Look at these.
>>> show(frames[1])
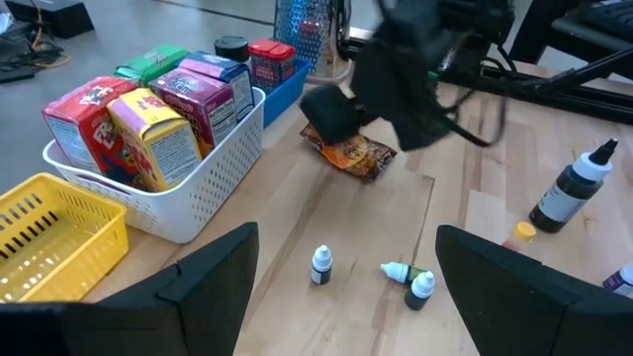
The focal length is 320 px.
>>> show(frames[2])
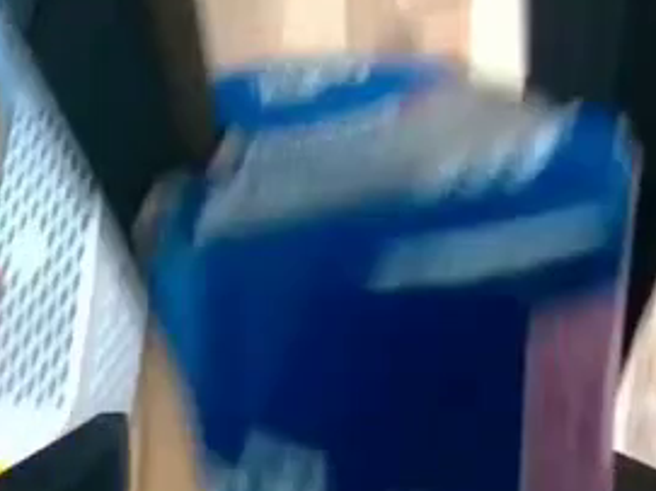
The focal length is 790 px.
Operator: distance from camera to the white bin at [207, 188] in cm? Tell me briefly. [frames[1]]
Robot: 31.4cm or so.
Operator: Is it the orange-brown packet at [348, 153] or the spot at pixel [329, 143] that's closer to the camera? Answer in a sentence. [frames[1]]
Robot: I'd say the spot at pixel [329, 143].
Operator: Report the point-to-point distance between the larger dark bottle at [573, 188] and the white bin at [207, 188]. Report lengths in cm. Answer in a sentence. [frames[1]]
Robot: It comes to 36.0cm.
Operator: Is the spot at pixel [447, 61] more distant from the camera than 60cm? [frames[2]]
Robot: Nope
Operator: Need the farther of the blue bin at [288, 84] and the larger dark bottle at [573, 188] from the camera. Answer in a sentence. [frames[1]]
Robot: It's the blue bin.
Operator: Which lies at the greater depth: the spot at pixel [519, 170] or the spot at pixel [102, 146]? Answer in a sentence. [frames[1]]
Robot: The spot at pixel [519, 170] is further.
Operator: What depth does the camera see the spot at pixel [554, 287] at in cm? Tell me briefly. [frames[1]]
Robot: Approximately 6.4cm.
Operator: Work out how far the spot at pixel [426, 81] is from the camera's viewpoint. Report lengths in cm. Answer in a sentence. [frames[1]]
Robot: The depth is 20.9cm.
